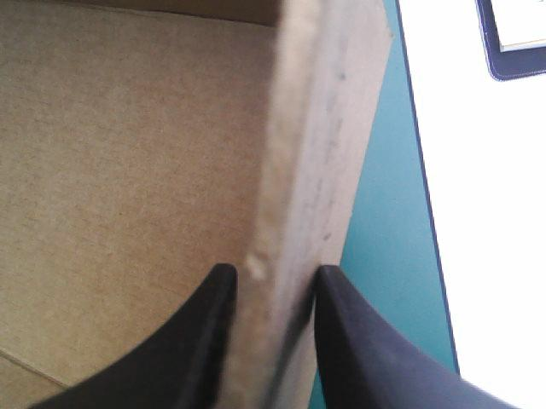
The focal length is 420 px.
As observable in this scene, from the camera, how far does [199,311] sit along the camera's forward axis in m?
0.091

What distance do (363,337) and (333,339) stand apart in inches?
0.55

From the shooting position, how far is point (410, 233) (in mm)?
268

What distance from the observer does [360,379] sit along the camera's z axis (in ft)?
0.230

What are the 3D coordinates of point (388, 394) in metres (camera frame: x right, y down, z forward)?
(0.017, 0.031, 0.063)

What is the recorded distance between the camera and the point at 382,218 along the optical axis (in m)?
0.270

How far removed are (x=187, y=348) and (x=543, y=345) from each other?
0.888ft

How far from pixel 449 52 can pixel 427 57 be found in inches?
0.55

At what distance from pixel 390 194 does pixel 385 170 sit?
16 mm

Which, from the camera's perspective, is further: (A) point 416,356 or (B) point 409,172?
(B) point 409,172

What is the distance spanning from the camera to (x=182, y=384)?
65mm

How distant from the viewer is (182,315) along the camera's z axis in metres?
0.089

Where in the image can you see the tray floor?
(128,170)

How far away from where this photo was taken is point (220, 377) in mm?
98

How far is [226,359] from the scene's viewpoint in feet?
0.334

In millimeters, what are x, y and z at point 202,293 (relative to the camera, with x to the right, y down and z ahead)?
(-16, 25, 99)

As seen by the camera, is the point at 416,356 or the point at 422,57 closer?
the point at 416,356
